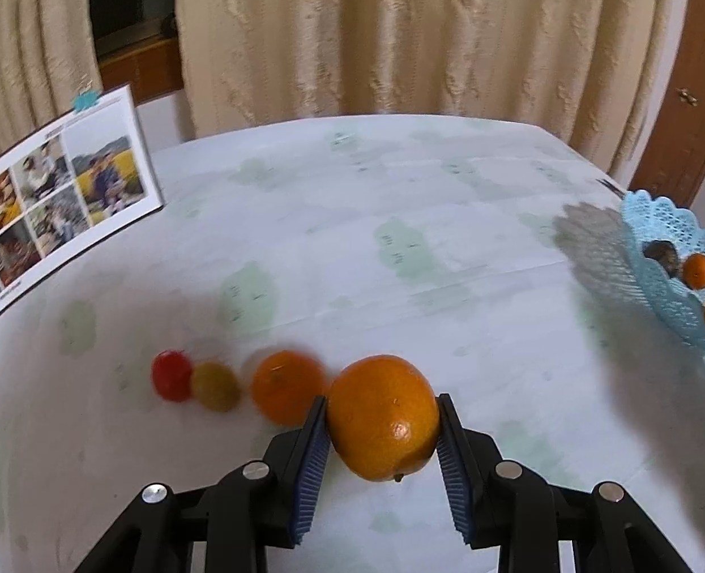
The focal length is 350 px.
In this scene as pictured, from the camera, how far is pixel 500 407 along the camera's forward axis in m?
0.175

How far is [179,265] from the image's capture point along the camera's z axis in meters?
0.259

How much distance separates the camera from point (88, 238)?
281mm

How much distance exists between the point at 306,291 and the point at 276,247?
0.056 metres

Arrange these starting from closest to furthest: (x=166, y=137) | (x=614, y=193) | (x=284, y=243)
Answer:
1. (x=284, y=243)
2. (x=614, y=193)
3. (x=166, y=137)

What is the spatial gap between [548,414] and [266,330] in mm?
180

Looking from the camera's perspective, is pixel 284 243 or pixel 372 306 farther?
pixel 284 243

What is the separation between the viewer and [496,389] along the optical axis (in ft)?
0.599

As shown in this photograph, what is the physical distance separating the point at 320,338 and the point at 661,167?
1.864 m

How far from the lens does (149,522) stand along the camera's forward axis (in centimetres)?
5.4

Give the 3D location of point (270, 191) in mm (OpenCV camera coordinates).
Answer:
(-82, -94, 331)

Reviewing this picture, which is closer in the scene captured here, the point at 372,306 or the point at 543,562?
the point at 543,562

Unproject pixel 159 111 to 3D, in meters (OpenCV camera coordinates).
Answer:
(-0.396, -0.360, 0.564)

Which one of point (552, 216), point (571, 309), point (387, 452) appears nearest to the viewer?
point (387, 452)

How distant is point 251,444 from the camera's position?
0.163 metres

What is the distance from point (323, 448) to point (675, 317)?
269 millimetres

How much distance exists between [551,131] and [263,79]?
2.329 feet

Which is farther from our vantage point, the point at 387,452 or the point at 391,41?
the point at 391,41

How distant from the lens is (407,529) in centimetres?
13.3

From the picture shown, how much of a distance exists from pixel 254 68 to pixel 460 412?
2.064 feet

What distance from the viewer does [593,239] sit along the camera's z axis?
0.950 feet

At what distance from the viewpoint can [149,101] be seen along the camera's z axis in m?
0.540

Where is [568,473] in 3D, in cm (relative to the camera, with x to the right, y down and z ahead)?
(11.7, 10.0, 14.3)
